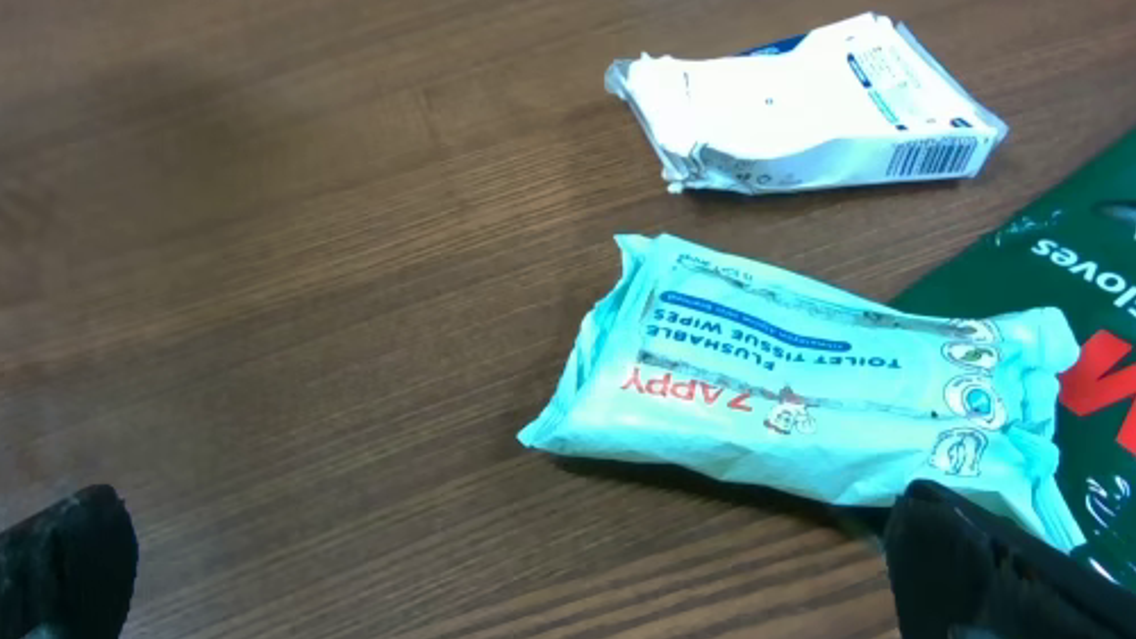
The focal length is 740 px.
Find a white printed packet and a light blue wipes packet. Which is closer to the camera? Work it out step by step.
White printed packet: pixel (834, 110), depth ≈ 26.5 cm
Light blue wipes packet: pixel (748, 376), depth ≈ 18.1 cm
Compare the depths: 18.1 < 26.5
Closer: light blue wipes packet
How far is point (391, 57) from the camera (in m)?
0.351
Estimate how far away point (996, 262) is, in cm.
22.5
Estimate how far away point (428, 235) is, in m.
0.272
